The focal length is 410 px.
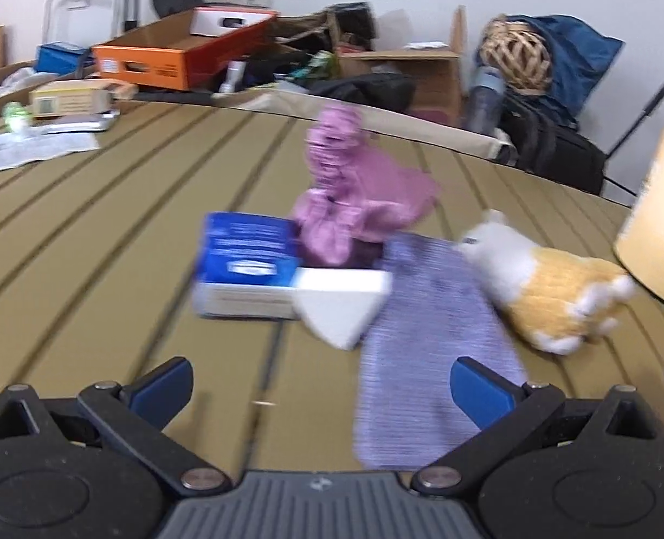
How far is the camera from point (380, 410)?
0.170 meters

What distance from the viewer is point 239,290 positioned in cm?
20.2

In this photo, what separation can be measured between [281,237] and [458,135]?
456 millimetres

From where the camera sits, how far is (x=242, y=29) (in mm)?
654

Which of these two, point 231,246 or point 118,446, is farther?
point 231,246

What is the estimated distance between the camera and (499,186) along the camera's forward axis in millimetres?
477

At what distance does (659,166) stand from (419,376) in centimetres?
36.4

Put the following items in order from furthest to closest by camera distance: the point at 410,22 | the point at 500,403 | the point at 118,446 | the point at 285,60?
the point at 410,22, the point at 285,60, the point at 500,403, the point at 118,446

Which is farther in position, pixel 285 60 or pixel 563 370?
pixel 285 60

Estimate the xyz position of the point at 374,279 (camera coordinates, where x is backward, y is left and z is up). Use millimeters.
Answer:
(-205, -22, -5)

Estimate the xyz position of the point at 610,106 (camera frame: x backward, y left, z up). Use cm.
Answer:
(-96.2, -86.8, 49.9)

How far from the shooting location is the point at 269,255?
0.223 meters

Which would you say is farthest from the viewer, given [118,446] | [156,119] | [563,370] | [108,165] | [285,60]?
[285,60]

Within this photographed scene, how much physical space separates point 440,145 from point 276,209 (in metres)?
0.364

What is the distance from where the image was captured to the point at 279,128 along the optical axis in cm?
51.3

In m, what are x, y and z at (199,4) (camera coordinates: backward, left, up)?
(-0.856, 0.345, 0.697)

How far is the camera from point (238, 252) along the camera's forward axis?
22.1 centimetres

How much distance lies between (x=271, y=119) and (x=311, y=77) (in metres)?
0.188

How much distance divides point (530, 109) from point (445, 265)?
527mm

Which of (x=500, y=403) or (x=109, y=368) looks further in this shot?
(x=109, y=368)

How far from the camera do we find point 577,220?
0.445 metres

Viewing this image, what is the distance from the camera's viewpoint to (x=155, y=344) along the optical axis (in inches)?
7.47

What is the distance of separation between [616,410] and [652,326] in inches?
12.08
